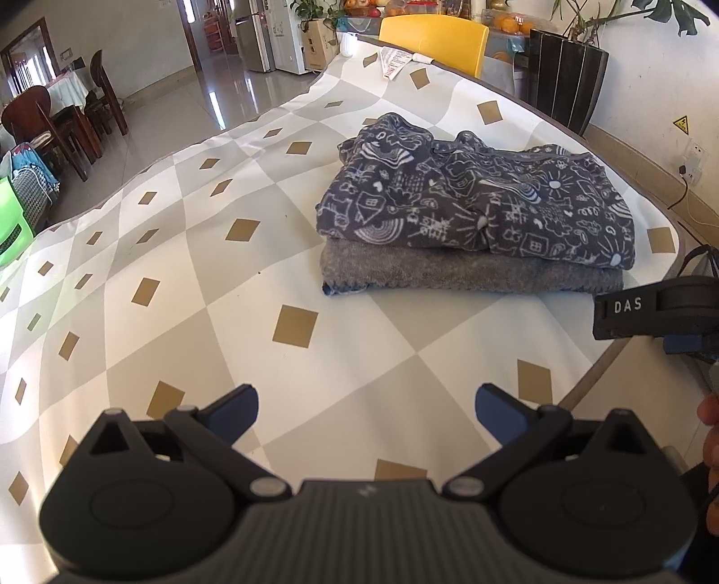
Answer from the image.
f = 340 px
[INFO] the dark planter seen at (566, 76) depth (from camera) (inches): 30
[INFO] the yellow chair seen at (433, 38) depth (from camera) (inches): 22
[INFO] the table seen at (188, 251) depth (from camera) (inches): 17
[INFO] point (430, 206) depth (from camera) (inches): 13
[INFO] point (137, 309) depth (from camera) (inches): 15
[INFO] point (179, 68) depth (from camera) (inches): 118
